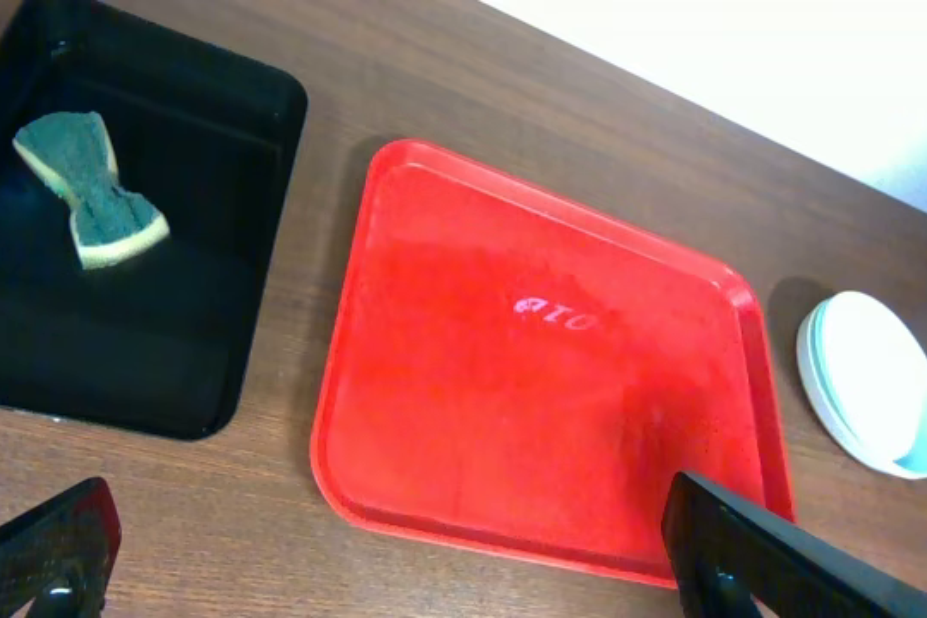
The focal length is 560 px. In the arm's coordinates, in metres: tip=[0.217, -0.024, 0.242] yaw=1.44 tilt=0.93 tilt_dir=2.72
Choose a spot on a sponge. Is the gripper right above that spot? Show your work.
Sponge: at (62, 145)
Spot straight below the gripper: (225, 541)
Gap right in the picture ≈ -0.125 m
Gap up in the picture ≈ 0.215 m
Picture right, in the arm's axes = (cos(yaw), sin(yaw)) = (cos(1.44), sin(1.44)) = (0.130, 0.991)
Picture up, in the arm's axes = (-sin(yaw), cos(yaw)) = (-0.991, 0.130)
Move = gap right × picture right + gap up × picture up = -0.125 × (0.130, 0.991) + 0.215 × (-0.991, 0.130) = (-0.229, -0.096) m
New position = tip + move = (0.217, -0.024) + (-0.229, -0.096) = (-0.012, -0.120) m
Length of the move = √((-0.229)² + (-0.096)²) = 0.248 m
Lined up (within 0.02 m)? 0.248 ≥ 0.02, so no
